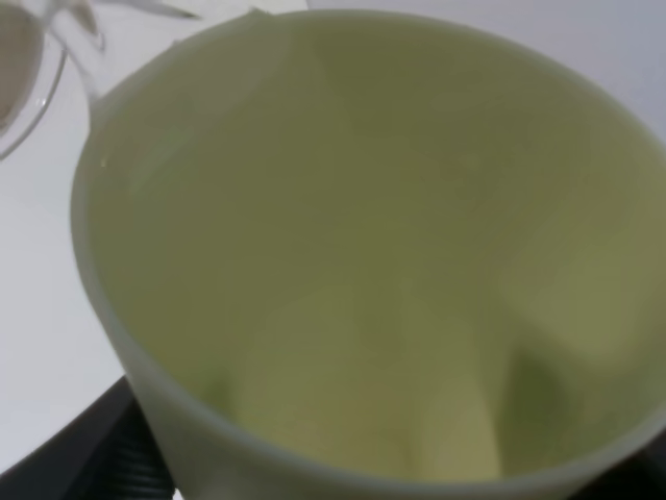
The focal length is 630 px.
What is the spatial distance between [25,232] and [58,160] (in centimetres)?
2.9

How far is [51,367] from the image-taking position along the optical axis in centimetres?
25.0

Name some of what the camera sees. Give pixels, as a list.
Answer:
- yellow-green cup [365, 260]

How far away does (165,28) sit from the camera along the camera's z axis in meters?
0.266

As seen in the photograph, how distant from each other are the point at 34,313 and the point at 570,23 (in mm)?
319

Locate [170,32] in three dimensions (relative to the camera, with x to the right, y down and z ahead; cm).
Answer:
(-6.9, -9.2, 26.8)

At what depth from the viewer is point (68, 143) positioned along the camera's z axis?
240mm

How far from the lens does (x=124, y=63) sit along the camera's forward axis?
252mm

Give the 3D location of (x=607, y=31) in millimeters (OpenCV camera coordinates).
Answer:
(155, -123, 359)

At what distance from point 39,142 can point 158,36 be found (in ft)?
0.226

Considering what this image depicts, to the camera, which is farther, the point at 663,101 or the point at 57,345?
the point at 663,101

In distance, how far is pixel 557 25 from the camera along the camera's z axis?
370mm

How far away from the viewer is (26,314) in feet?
0.778

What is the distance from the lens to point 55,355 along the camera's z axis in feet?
0.822

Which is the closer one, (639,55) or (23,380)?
(23,380)

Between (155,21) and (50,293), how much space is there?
0.388ft

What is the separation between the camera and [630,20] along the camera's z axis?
1.146 ft
